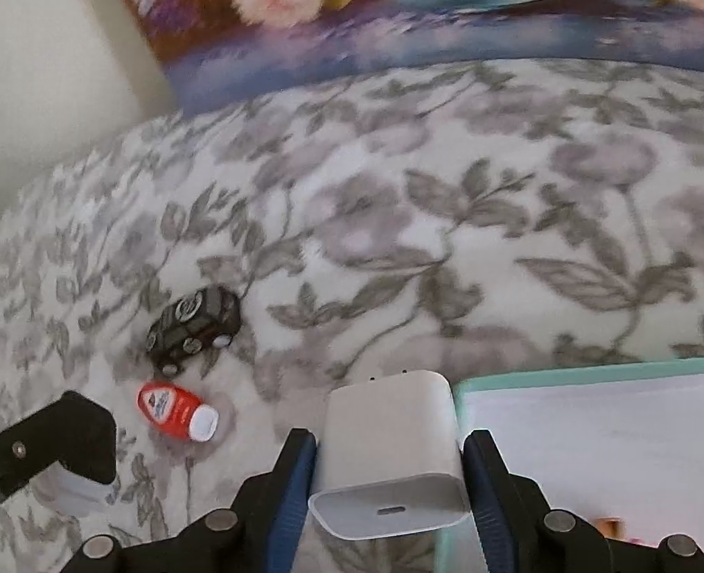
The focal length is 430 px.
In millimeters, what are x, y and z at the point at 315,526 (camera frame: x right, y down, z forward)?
(-19, 111, 176)

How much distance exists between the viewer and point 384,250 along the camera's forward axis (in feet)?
0.775

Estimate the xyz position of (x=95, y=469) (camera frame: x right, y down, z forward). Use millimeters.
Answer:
(-101, 67, 131)

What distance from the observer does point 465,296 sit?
0.678 ft

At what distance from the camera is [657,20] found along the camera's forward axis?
21.7 cm

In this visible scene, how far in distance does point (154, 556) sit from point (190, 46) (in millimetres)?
416

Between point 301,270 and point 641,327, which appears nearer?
point 641,327

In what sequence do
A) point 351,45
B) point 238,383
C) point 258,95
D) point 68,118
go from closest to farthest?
point 238,383, point 351,45, point 258,95, point 68,118

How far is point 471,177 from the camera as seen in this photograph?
0.798ft

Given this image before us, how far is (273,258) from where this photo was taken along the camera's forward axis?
0.263 m

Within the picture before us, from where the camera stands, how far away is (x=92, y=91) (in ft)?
1.541

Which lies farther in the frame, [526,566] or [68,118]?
[68,118]

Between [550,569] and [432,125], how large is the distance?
0.272 m

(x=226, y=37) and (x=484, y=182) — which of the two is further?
(x=226, y=37)

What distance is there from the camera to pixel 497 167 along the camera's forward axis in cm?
24.0

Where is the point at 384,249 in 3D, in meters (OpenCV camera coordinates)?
(0.018, -0.021, 0.237)

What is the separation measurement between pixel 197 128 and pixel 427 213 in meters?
0.280

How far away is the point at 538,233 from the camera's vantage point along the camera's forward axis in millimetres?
211

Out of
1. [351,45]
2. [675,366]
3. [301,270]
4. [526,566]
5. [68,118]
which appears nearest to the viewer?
[526,566]

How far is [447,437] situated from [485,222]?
14.9cm

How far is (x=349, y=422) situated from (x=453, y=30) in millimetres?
310

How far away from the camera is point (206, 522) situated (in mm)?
74

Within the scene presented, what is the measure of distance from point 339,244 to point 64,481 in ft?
0.620
